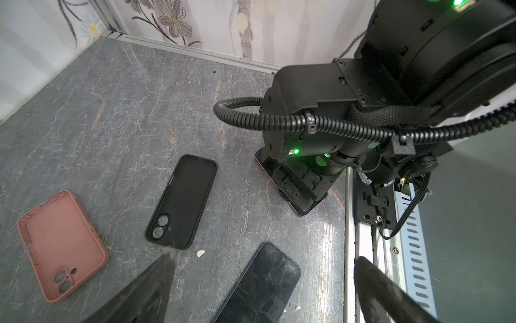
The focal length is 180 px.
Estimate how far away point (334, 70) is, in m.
0.14
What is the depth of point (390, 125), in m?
0.13
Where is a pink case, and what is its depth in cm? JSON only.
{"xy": [62, 246], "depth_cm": 27.3}
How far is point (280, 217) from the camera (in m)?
0.31
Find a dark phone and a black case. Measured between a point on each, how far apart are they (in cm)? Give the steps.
Dark phone: pixel (265, 285), depth ≈ 26.4 cm
Black case: pixel (183, 201), depth ≈ 31.6 cm
Difference across the image ≈ 17.7 cm
Depth difference = 31.6 − 26.4 = 5.2 cm
Straight-line distance = √(difference across the image² + depth difference²) = √(17.7² + 5.2²) = 18.4 cm
